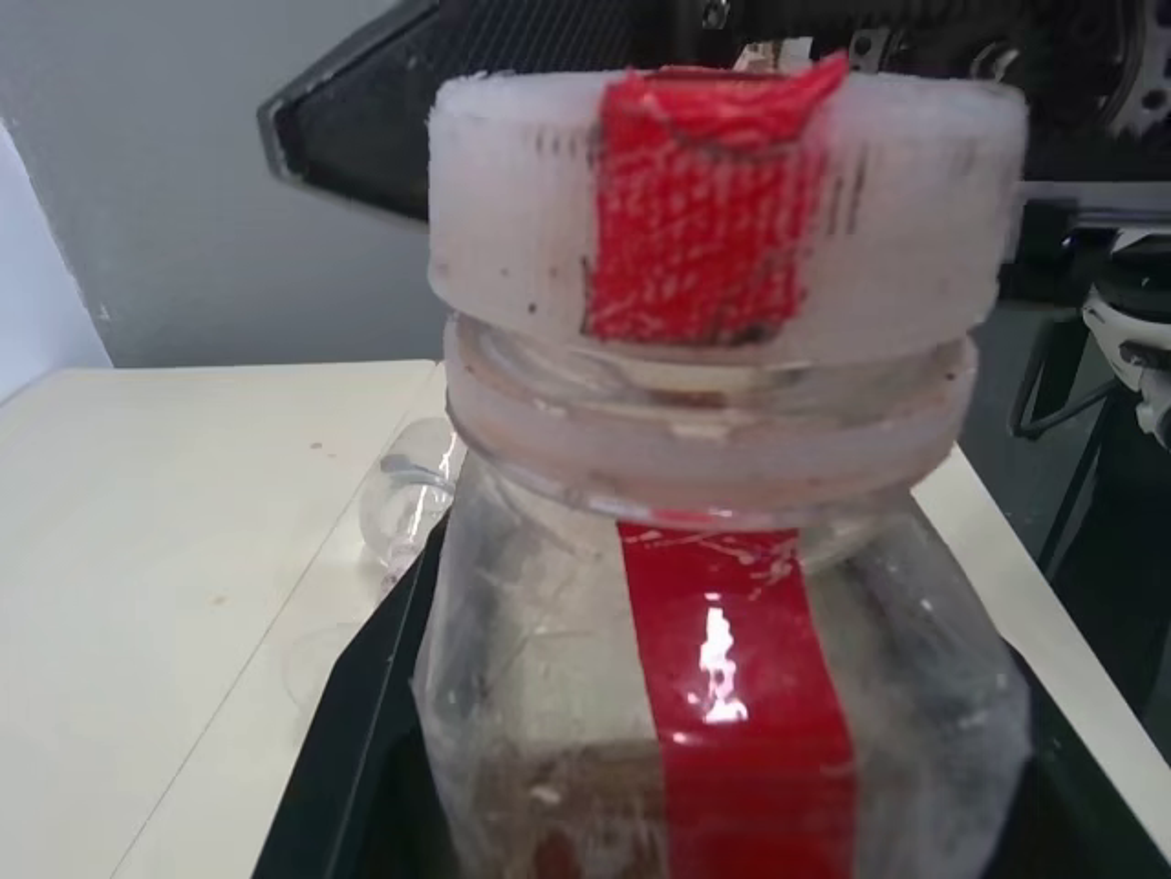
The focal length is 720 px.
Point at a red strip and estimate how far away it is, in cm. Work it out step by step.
Position in the image: (709, 191)
Edges: (599, 189), (814, 205)
Span in the image = sqrt((814 - 599)**2 + (205 - 189)**2) = 216 px
True span ~ 1.7 cm
Depth = focal length * true span / span in the image = 720 * 1.7 / 216 = 5.7 cm
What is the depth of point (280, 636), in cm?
35.2
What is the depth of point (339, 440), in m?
0.512
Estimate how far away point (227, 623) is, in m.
0.362
